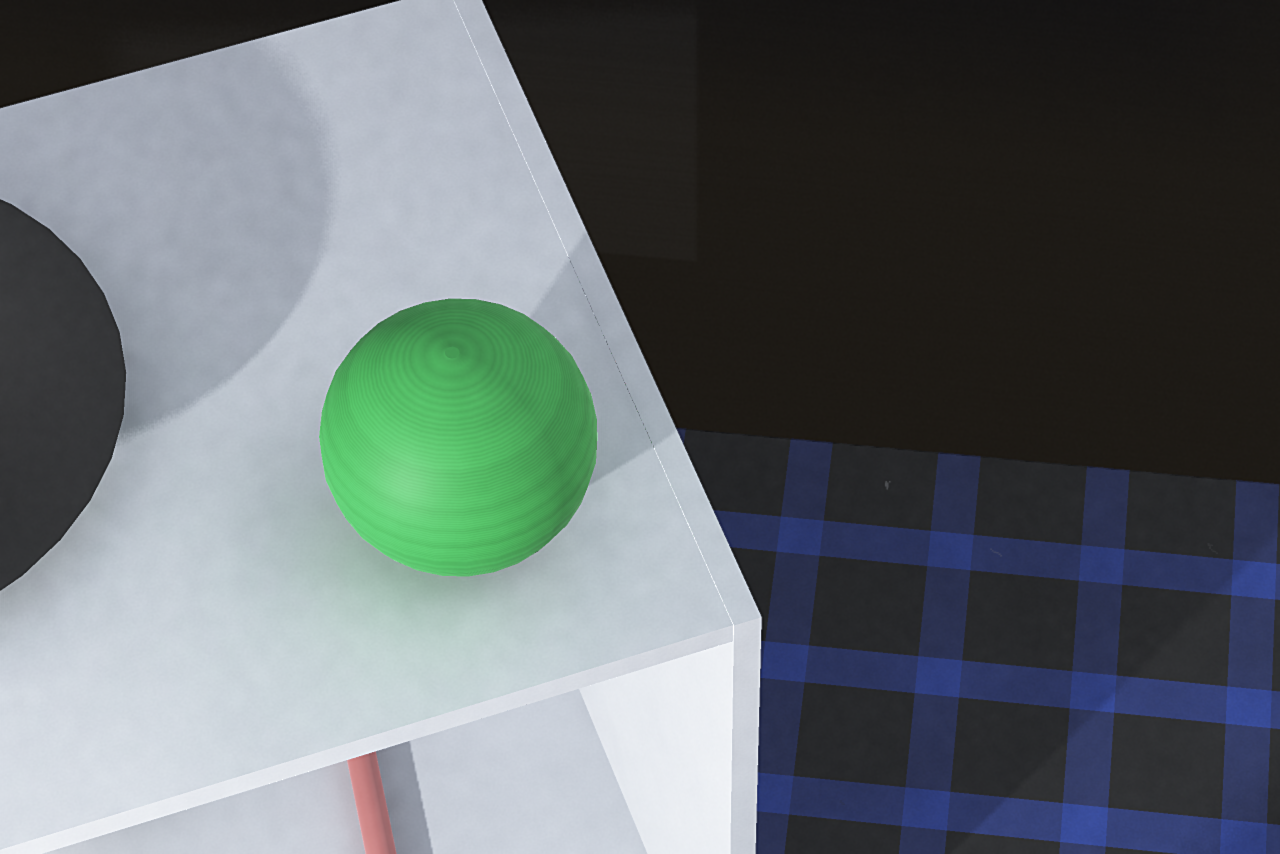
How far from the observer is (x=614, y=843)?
1186 mm

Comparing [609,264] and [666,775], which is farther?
[609,264]

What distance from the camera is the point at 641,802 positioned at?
1.169 meters

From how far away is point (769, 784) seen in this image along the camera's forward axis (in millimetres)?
1206

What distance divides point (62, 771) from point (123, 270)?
0.151m

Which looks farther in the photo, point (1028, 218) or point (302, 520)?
point (1028, 218)

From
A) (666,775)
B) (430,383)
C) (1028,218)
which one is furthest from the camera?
(1028,218)

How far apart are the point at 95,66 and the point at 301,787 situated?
280 millimetres

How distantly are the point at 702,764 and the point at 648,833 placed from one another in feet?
0.379

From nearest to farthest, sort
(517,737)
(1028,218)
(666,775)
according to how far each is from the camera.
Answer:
(666,775), (517,737), (1028,218)

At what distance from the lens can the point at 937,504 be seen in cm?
126.6

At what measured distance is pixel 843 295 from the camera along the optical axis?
138.9 cm

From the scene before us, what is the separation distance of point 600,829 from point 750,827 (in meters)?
0.143

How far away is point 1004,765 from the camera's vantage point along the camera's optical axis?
120.9 cm

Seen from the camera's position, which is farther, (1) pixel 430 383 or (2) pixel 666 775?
(2) pixel 666 775

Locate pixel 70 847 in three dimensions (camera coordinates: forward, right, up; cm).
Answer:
(118.7, -16.8, -12.4)

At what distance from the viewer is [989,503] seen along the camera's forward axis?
1266 mm

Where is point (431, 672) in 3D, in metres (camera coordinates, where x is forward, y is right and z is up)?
(0.965, -0.050, -0.059)

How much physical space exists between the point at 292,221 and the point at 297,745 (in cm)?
16.1

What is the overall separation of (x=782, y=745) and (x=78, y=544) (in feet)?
0.973

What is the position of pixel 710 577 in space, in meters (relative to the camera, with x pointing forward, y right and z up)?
(0.981, 0.017, -0.037)

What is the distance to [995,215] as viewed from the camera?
4.412 ft

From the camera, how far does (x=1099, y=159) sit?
1315mm
